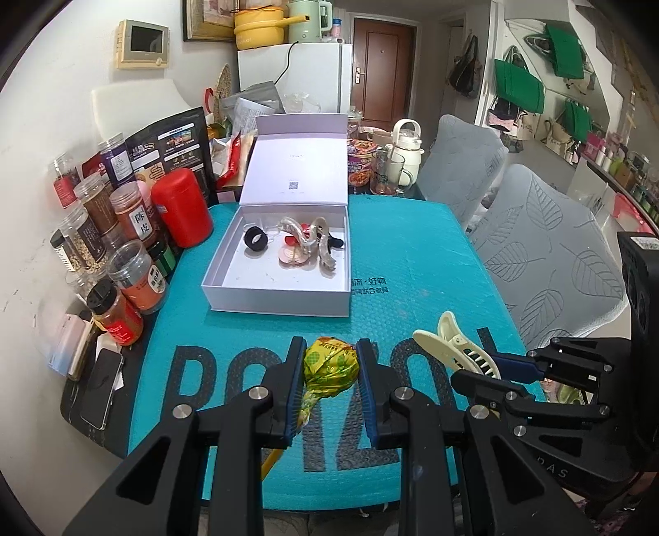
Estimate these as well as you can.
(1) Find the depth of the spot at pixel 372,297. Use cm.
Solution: 40.3 centimeters
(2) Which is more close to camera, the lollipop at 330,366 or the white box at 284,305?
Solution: the lollipop
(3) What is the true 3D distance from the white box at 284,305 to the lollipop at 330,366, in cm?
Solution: 26.9 centimeters
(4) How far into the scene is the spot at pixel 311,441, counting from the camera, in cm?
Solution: 25.4 centimeters
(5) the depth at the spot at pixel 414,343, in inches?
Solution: 13.7 inches
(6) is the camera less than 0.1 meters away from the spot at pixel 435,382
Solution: no
